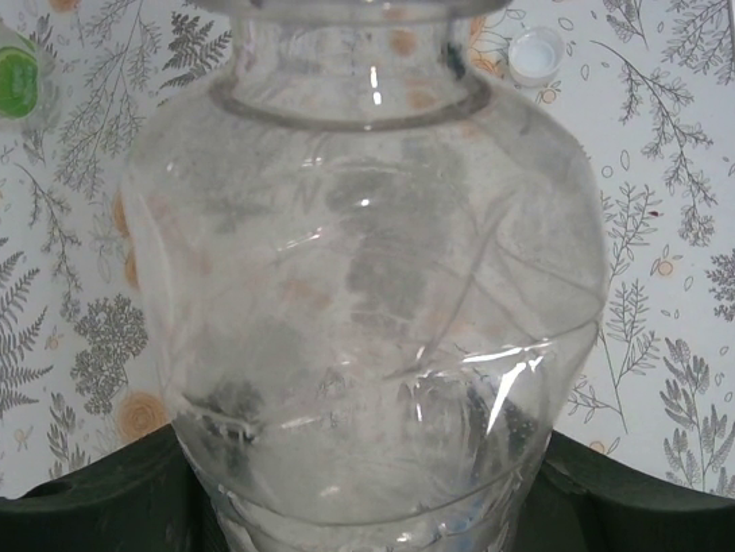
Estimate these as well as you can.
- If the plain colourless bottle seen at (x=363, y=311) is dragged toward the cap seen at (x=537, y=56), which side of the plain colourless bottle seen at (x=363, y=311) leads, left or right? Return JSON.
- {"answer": "right"}
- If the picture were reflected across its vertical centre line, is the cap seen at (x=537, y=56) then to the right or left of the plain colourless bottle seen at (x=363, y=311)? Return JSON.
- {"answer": "left"}
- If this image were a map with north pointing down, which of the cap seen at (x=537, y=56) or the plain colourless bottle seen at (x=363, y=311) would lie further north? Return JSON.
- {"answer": "the plain colourless bottle"}
